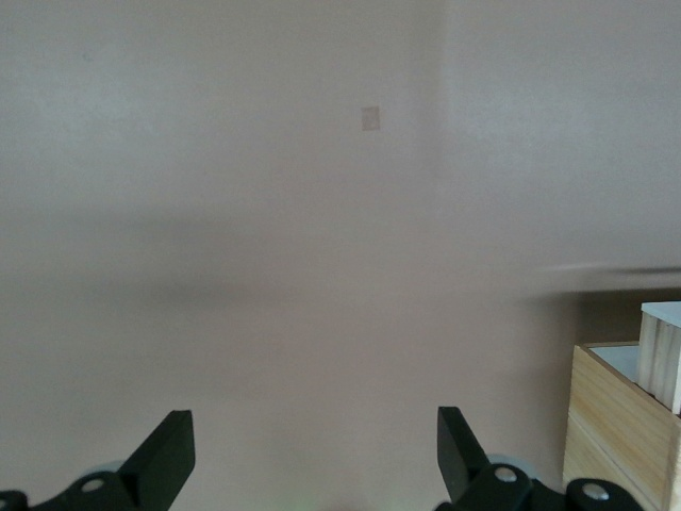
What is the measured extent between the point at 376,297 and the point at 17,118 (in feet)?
1.775

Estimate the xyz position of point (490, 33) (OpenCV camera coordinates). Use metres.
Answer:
(0.185, -0.287, 0.518)

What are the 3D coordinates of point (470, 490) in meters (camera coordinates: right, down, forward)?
(0.031, 0.056, 0.099)

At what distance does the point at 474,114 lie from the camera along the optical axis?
0.541 meters

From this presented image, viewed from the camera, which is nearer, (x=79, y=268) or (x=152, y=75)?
(x=152, y=75)

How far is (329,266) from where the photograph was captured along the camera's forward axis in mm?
591

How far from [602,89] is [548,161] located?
110mm

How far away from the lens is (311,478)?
0.676m

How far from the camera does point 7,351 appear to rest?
0.623 m

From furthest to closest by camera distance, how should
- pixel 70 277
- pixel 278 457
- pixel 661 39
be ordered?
pixel 278 457 → pixel 70 277 → pixel 661 39

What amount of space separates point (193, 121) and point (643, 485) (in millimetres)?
712

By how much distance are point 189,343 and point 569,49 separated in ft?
2.166

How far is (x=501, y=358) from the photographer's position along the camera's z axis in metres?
0.624

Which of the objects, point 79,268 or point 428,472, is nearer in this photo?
point 79,268

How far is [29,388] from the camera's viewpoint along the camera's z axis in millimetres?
638

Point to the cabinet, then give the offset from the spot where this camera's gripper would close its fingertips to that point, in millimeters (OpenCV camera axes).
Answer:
(617,425), offset (361, 149, 359)

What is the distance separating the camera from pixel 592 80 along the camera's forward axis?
53.1 centimetres

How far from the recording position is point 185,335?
0.616 m
